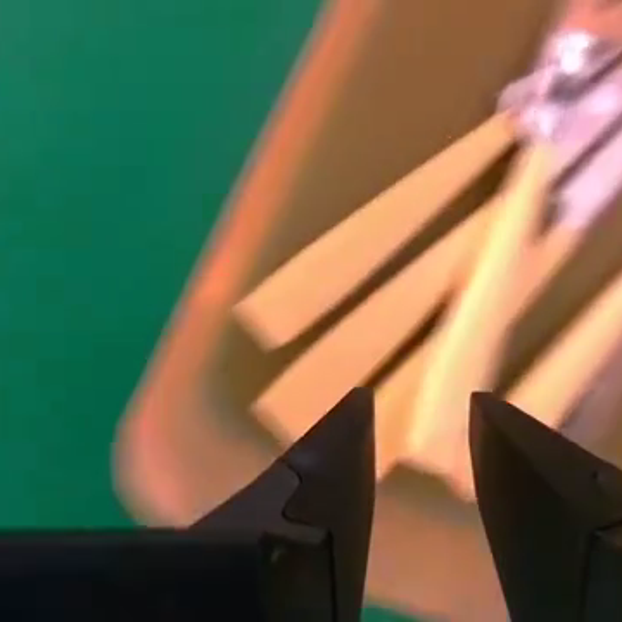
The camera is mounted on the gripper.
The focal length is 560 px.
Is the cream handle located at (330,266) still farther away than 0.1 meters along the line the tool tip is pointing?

No

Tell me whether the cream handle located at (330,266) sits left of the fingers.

Yes

